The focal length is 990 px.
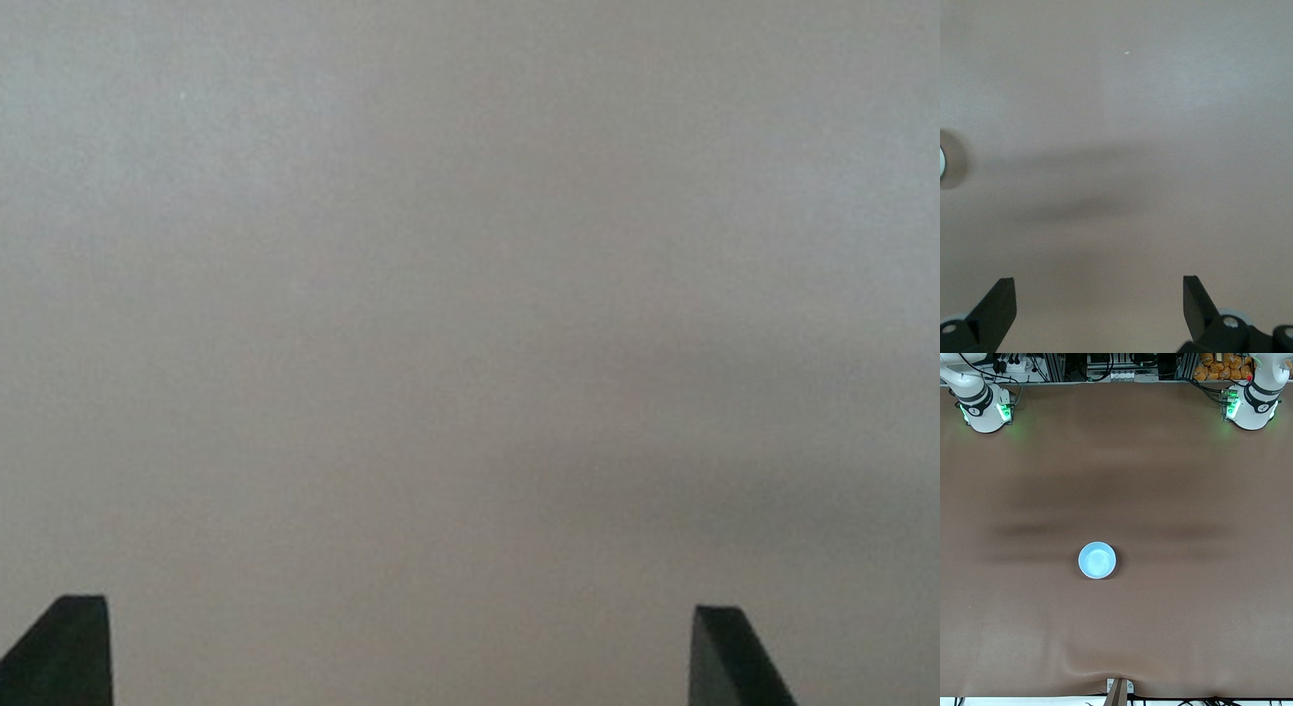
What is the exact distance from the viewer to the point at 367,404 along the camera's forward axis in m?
0.62

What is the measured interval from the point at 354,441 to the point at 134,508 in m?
0.15

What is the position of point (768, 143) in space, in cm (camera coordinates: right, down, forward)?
(18.6, -13.0, 60.8)

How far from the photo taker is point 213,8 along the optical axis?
586 mm

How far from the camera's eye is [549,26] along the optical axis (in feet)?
1.95

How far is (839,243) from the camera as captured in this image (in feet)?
2.02

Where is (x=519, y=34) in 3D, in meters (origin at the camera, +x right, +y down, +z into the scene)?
(0.030, -0.195, 0.594)

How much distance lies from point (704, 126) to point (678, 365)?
0.15m

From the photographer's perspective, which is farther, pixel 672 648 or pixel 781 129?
pixel 672 648

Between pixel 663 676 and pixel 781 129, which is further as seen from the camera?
pixel 663 676

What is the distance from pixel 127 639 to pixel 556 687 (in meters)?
0.28

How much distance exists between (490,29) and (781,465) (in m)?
0.33

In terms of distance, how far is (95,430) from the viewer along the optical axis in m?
0.62

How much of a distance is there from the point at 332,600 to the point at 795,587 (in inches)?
11.68

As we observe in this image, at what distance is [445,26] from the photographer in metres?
0.59

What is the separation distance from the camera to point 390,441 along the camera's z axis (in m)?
0.62

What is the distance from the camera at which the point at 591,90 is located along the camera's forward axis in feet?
1.97

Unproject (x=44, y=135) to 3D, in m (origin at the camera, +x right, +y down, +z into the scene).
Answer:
(-0.260, -0.133, 0.594)

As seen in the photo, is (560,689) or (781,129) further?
(560,689)

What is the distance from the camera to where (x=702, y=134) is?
606mm

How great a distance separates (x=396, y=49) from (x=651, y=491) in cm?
31.8
